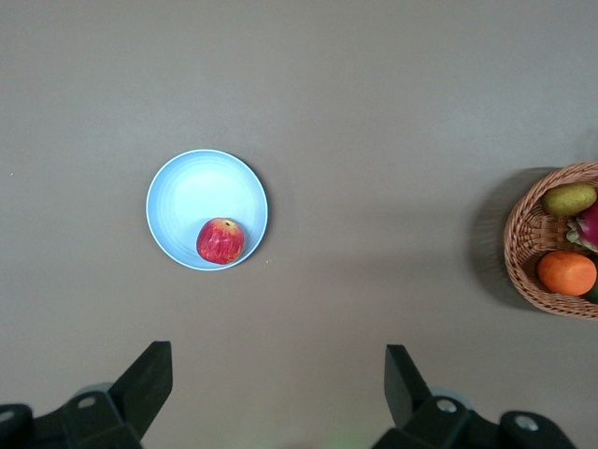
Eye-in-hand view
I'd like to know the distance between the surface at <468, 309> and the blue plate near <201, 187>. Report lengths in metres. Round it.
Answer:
~0.51 meters.
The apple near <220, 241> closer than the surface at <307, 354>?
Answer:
Yes.
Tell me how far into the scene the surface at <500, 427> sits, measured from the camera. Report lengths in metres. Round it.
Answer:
~0.10 meters.
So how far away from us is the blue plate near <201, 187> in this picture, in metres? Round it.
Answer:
~0.60 meters.
